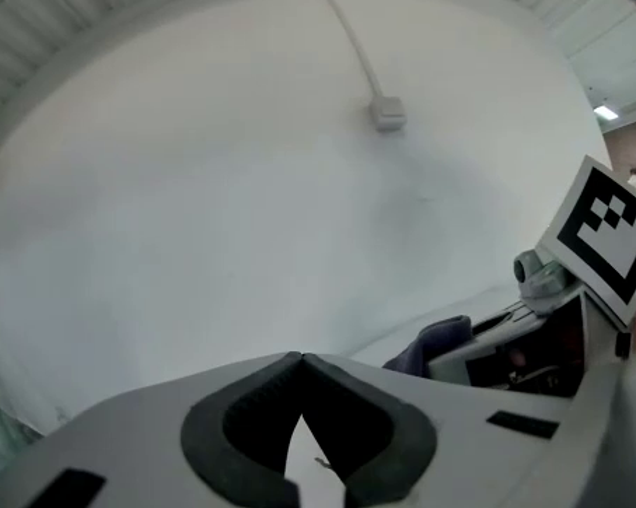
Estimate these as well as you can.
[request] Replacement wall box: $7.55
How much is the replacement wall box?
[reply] $7.55
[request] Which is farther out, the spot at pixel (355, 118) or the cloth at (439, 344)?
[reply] the spot at pixel (355, 118)
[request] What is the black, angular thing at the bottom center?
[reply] It is the pair of fingers of the gripper.
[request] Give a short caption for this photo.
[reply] A gripper's wide-angle view of a white wall, with a cluttered container off to the right.
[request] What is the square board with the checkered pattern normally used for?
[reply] It is a visual marker that helps cameras track position and orientation.
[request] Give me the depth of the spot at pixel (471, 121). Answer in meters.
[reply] 0.574 m
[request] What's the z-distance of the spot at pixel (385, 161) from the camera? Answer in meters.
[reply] 0.551 m
